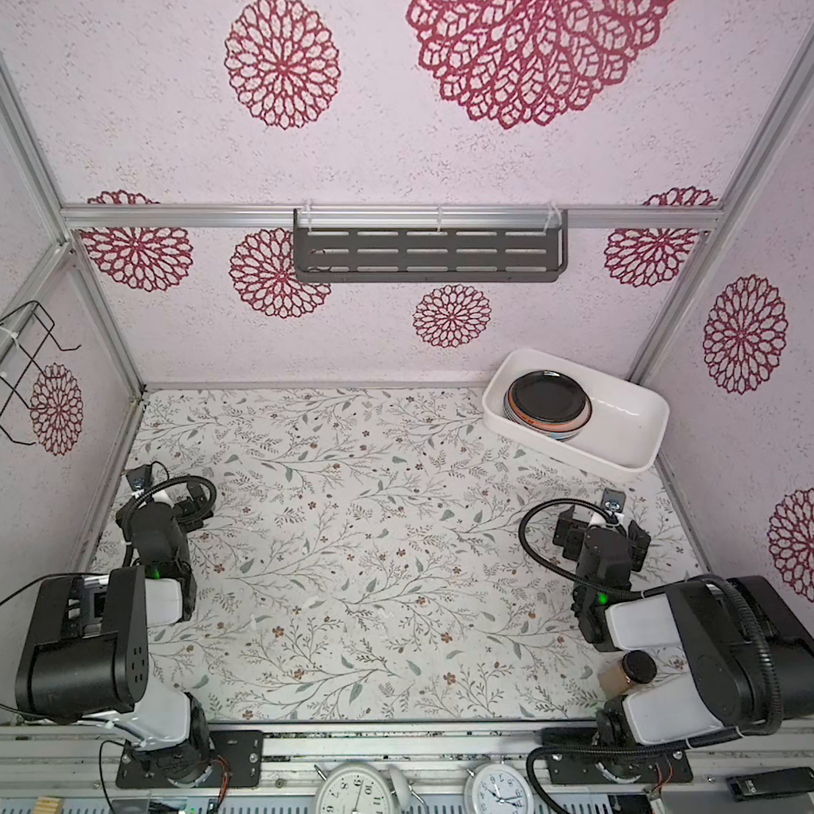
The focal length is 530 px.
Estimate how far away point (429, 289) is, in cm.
111.1
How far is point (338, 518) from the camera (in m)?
1.019
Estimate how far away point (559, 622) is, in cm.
88.7
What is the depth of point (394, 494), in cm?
105.1
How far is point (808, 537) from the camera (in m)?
0.807
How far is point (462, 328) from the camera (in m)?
1.189
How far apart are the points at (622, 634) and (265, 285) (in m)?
0.880
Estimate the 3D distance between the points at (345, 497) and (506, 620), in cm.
37.4
